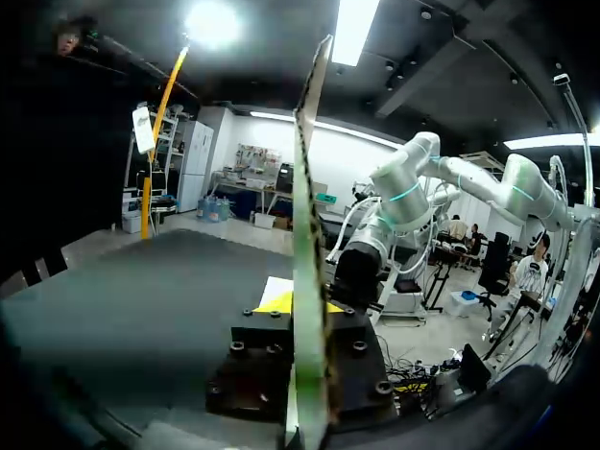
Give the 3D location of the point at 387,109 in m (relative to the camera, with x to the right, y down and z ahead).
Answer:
(1.854, -2.420, 3.498)

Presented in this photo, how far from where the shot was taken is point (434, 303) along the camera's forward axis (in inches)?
69.78

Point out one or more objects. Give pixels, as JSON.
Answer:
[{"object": "panel", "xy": [307, 233]}]

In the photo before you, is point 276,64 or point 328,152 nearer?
point 276,64

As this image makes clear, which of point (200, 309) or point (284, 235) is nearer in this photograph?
point (200, 309)

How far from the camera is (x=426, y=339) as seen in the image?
1346 millimetres

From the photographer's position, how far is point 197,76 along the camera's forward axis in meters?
3.287

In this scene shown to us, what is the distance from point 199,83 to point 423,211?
5.539 metres

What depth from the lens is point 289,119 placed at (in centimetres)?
453.7

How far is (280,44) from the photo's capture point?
2.314m

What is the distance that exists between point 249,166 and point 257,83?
6.947ft

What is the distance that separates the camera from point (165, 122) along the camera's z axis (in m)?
2.743

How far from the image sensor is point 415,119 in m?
3.996

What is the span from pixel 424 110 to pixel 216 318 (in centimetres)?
504.8

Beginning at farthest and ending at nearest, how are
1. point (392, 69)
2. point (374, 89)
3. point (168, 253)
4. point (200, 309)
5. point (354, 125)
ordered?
point (354, 125) > point (374, 89) > point (392, 69) > point (168, 253) > point (200, 309)

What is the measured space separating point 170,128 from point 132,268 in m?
3.704

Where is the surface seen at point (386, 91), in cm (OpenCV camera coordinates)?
(169.1, -258.3, 305.9)

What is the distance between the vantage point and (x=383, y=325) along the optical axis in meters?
1.534
